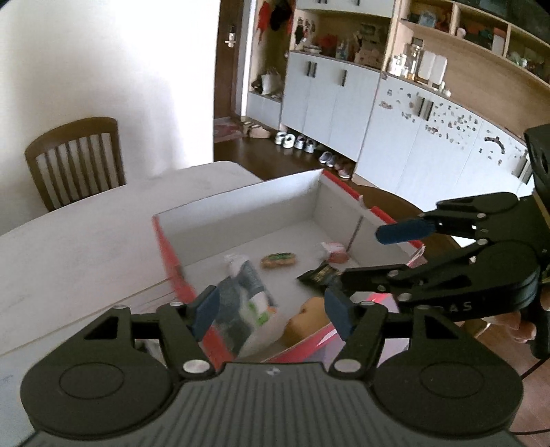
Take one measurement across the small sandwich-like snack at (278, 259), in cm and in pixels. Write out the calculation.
Physical size ≈ 5.5 cm
Opposite edges: (260, 263), (296, 257)
Size in pixels = √((296 - 260)² + (263 - 257)²) = 36 px
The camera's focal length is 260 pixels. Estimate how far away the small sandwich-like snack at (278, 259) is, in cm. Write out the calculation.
Depth = focal length × physical size / size in pixels = 260 × 5.5 / 36 = 39.7 cm
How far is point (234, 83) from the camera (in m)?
2.801
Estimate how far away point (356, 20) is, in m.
1.717
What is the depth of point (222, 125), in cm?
284.5
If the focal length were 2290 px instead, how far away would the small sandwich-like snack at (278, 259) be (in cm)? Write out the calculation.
Depth = focal length × physical size / size in pixels = 2290 × 5.5 / 36 = 349.9 cm
